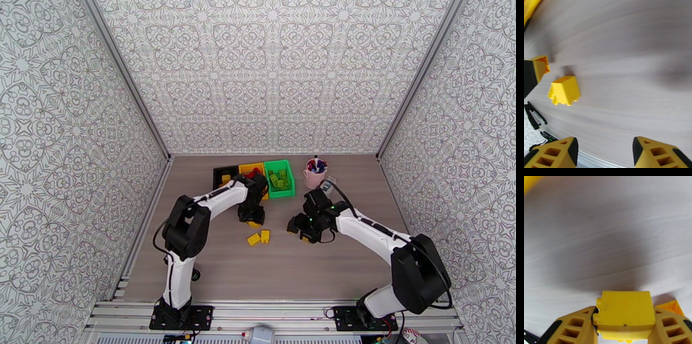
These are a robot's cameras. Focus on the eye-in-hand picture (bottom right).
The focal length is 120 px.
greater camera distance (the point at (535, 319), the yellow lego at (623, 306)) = point at (535, 319)
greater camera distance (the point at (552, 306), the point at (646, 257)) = point at (552, 306)
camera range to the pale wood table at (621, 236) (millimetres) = 79
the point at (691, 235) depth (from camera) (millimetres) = 76
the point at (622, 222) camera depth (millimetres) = 74
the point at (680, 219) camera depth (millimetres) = 71
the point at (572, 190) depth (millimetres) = 63
